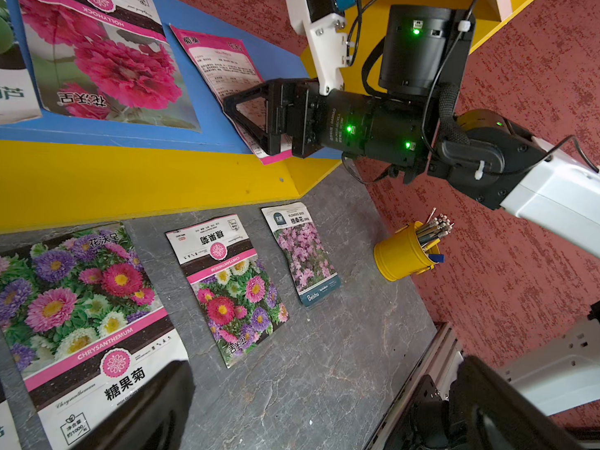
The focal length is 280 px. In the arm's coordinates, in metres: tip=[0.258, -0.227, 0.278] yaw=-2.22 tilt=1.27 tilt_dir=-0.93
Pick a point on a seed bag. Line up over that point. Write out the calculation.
Seed bag: at (223, 64)
Going straight down, the gripper lands at: (125, 428)
Offset right in the image ≈ -0.061 m, after correcting for the viewing angle (in raw pixels, the point is right of the landing spot)
Offset up in the image ≈ 0.320 m
Image right, in the arm's axes = (cos(yaw), sin(yaw)) = (cos(-2.22), sin(-2.22)) = (-0.605, -0.797)
Image up, in the arm's axes = (-sin(yaw), cos(yaw)) = (0.797, -0.605)
Move = offset right × image right + offset up × image up = -0.061 × (-0.605, -0.797) + 0.320 × (0.797, -0.605) = (0.292, -0.145) m
Target = tip + move = (0.258, -0.227) + (0.292, -0.145) = (0.550, -0.372) m
Length of the move = √(0.292² + (-0.145)²) = 0.326 m
Lined up before moving (within 0.02 m)? 0.326 ≥ 0.02, so no
